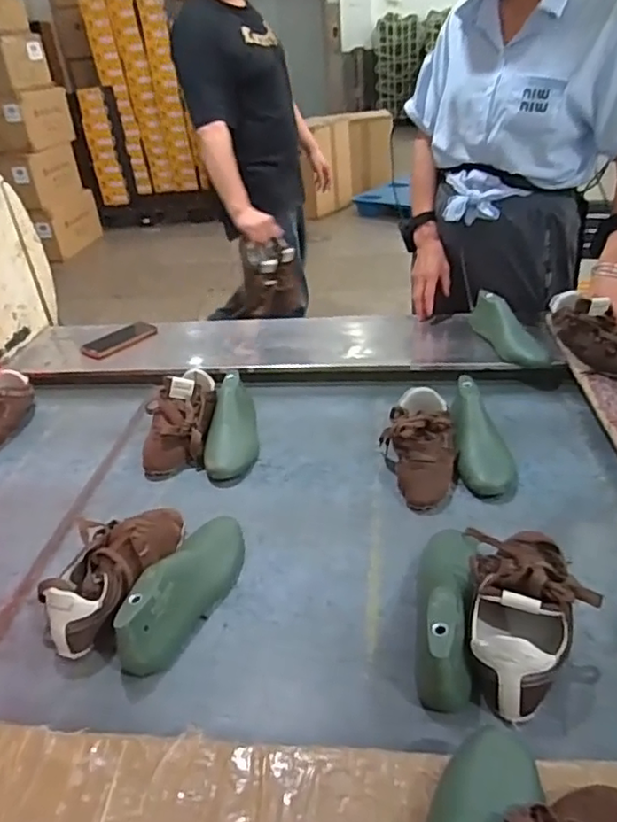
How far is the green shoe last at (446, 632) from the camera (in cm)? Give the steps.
Edge pixels: (448, 529), (440, 712)
True size parallel to the image plane ~ 20.9 cm
Apparent size = sqrt((448 - 440)**2 + (712 - 529)**2) = 183 px
Focal length ~ 600 px
Distance from the camera = focal length * true size / apparent size = 600 * 20.9 / 183 = 68.5 cm
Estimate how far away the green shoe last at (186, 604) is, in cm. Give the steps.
Edge pixels: (238, 522), (121, 669)
True size parallel to the image plane ~ 23.4 cm
Apparent size = sqrt((238 - 121)**2 + (669 - 522)**2) = 188 px
Distance from the camera = focal length * true size / apparent size = 600 * 23.4 / 188 = 74.7 cm
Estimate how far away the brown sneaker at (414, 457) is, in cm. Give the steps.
Edge pixels: (401, 396), (447, 500)
True size parallel to the image plane ~ 17.8 cm
Apparent size = sqrt((447 - 401)**2 + (500 - 396)**2) = 114 px
Distance from the camera = focal length * true size / apparent size = 600 * 17.8 / 114 = 93.7 cm
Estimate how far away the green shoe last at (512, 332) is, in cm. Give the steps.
Edge pixels: (478, 294), (548, 367)
True size parallel to the image plane ~ 20.4 cm
Apparent size = sqrt((548 - 478)**2 + (367 - 294)**2) = 101 px
Distance from the camera = focal length * true size / apparent size = 600 * 20.4 / 101 = 121.2 cm
